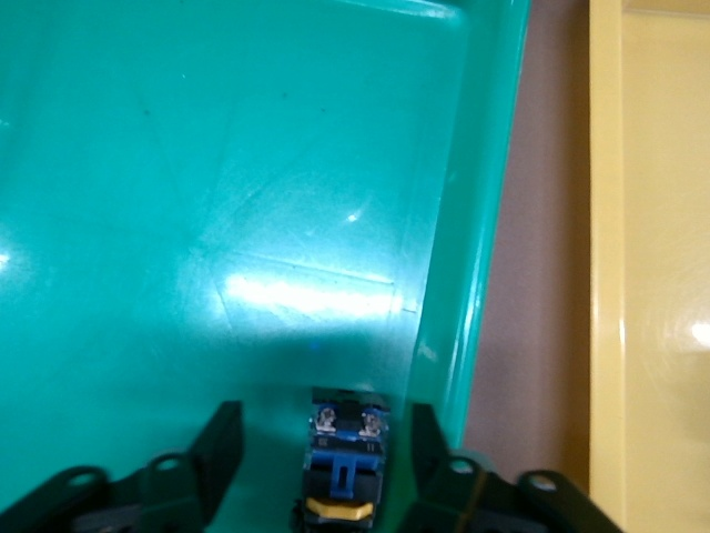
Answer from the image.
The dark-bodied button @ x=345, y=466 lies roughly 1.6 cm from the fingertips.
